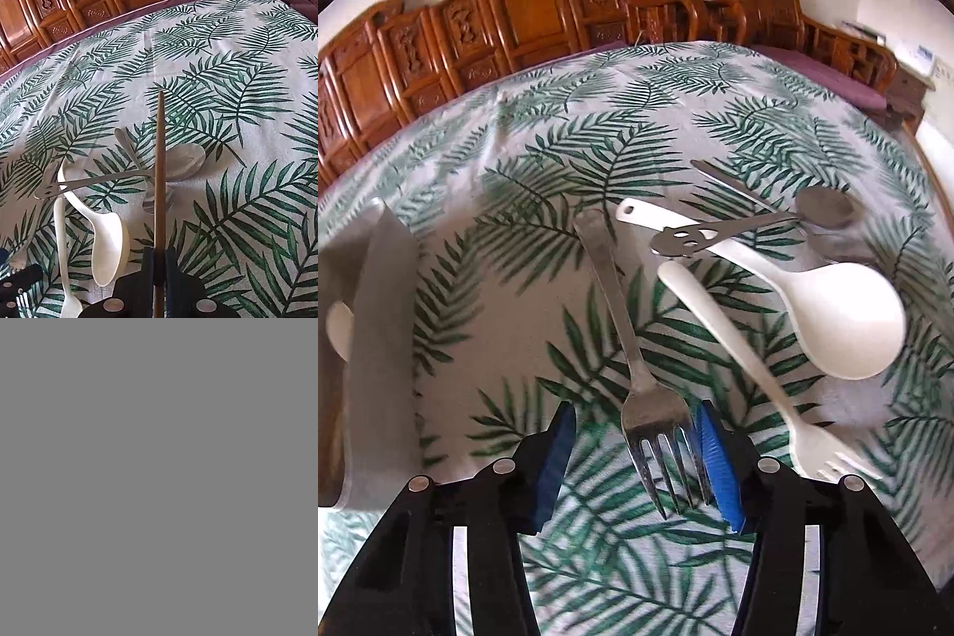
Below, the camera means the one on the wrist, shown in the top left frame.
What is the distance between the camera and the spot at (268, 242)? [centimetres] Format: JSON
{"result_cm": 16.1}

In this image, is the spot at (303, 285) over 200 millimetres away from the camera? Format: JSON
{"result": false}

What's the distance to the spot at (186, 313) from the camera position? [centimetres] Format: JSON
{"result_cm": 7.3}

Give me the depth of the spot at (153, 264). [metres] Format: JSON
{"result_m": 0.101}

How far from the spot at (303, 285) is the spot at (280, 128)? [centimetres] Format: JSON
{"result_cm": 14.5}

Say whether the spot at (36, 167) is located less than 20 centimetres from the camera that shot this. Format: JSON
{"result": false}

